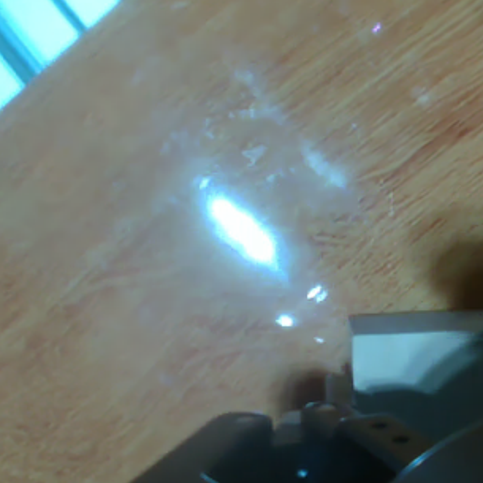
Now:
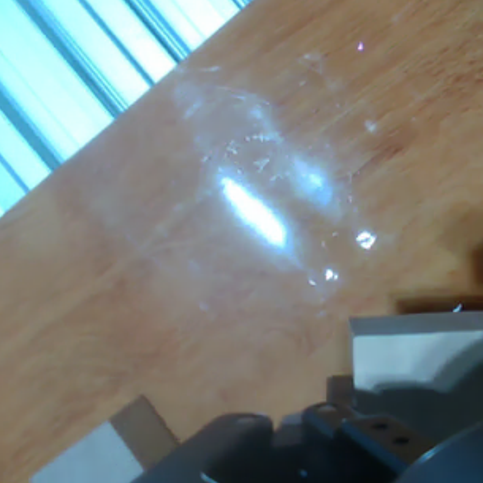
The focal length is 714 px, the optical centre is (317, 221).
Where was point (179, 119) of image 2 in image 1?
[125, 86]
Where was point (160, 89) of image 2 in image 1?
[95, 38]
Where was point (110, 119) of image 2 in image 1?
[19, 86]
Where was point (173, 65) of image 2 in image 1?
[115, 0]
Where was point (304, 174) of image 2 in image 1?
[320, 172]
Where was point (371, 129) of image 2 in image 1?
[423, 99]
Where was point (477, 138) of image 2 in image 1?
out of view
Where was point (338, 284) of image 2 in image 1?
hidden
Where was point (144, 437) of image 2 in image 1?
out of view
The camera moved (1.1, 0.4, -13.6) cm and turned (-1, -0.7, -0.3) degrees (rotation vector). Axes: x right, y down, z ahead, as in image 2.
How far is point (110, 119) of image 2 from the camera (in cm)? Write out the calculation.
Match in image 1: (19, 86)
Lens distortion: small
Corrected for the turn = (19, 86) rotated by (1, 0.7, 0.3) degrees = (29, 72)
Shift in x = 29 - 110 = -81 px
Pixels from centre = 29 - 317 = -288 px
Depth = (focal length * move right - pixels from centre * move ahead) / shift = (714 * 1.1 - (-288) * (-13.6)) / (-81) = (785.4 - 3916.8) / (-81) = -3131.4 / (-81) = 38.7 cm
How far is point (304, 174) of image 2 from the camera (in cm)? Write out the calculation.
Match in image 1: (320, 172)
Lens distortion: small
Corrected for the turn = (320, 172) rotated by (1, 0.7, 0.3) degrees = (329, 159)
Shift in x = 329 - 304 = 25 px
Pixels from centre = 329 - 317 = 12 px
Depth = (focal length * move right - pixels from centre * move ahead) / shift = (714 * 1.1 - 12 * (-13.6)) / 25 = (785.4 - (-163.2)) / 25 = 948.6 / 25 = 37.9 cm
